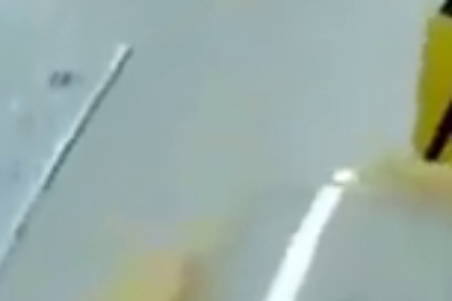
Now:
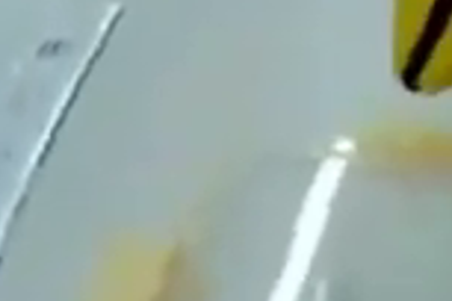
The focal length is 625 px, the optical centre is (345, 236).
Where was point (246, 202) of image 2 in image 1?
[254, 233]
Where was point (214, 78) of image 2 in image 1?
[224, 117]
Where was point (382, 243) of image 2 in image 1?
[387, 276]
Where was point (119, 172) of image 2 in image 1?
[127, 200]
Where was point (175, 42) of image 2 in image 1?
[186, 82]
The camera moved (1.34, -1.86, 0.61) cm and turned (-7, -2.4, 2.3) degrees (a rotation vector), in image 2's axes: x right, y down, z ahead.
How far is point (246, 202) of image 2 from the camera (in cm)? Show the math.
Same point in image 1: (254, 233)
Lens distortion: small
Without the rotation = (254, 233) rotated by (7, 2.4, -2.3) degrees = (278, 160)
Disparity in y = 160 − 202 = -42 px
Pixels from centre = 160 − 236 = -76 px
Depth = (focal length × move down − pixels from centre × move ahead) / disparity = (625 × (-1.86) − (-76) × 0.61) / (-42) = (-1162.5 − (-46.36)) / (-42) = -1116.14 / (-42) = 26.6 cm
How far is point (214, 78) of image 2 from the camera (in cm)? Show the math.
Same point in image 1: (224, 117)
Lens distortion: too large to triangulate
Depth ≈ 30.7 cm
